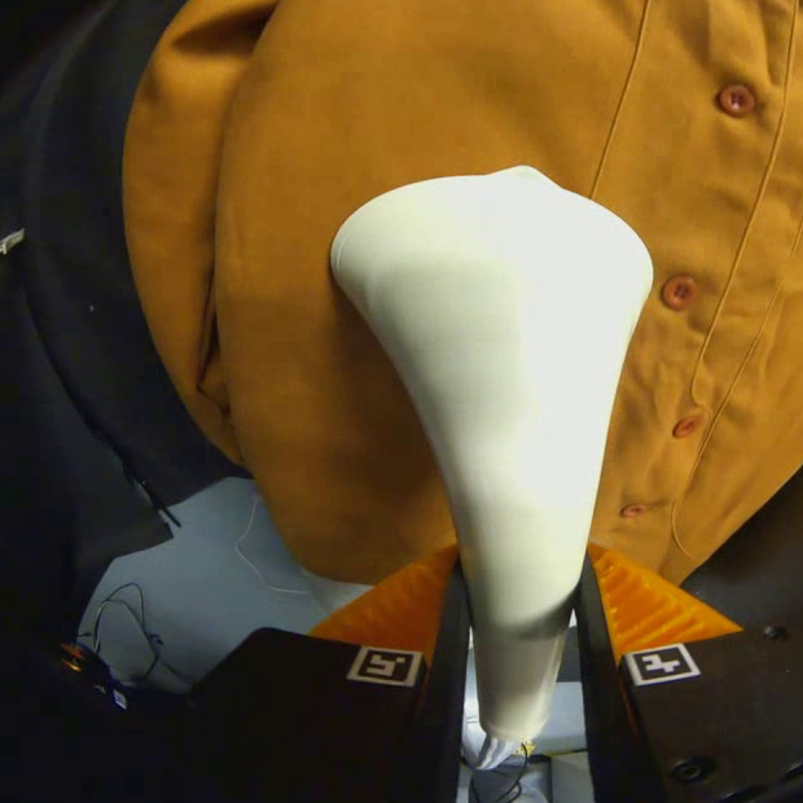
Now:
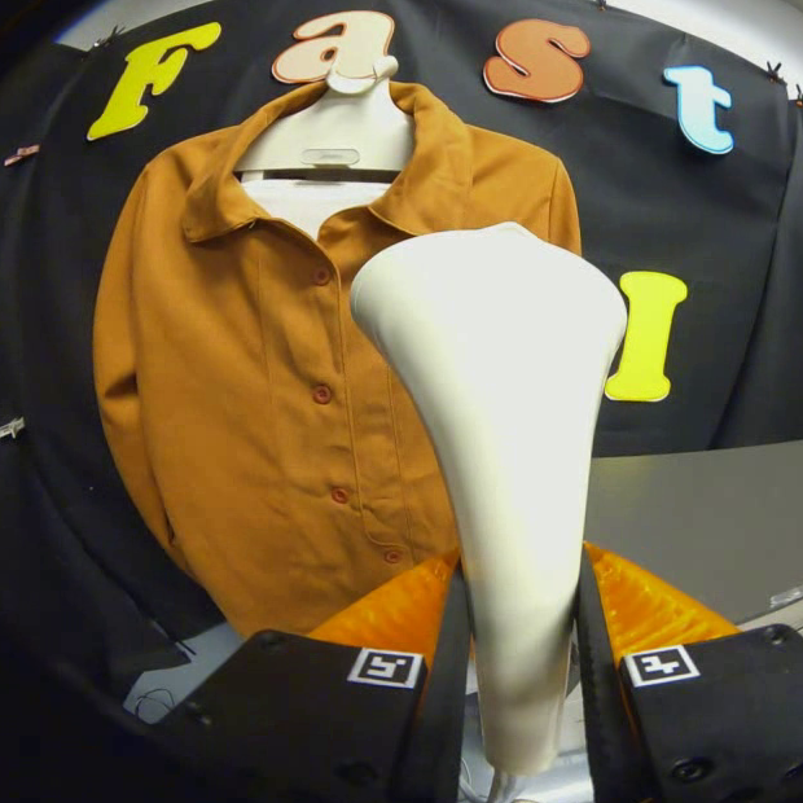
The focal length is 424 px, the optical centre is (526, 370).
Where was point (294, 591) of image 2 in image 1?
hidden
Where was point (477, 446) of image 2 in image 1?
moved
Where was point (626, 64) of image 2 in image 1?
out of view
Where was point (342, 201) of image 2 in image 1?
out of view
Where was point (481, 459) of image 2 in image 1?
moved
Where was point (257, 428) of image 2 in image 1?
[606, 112]
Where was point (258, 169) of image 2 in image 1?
out of view
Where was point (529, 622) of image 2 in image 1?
moved
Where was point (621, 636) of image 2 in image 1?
on the gripper
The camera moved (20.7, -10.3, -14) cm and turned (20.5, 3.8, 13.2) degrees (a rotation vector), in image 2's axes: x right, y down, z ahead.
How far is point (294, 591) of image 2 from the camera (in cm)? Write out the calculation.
In image 1: hidden, so can't triangulate
Depth by eye: about 29.7 cm
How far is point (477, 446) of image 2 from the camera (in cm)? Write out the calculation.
In image 1: it moved, so can't triangulate
Depth by eye: about 11.0 cm
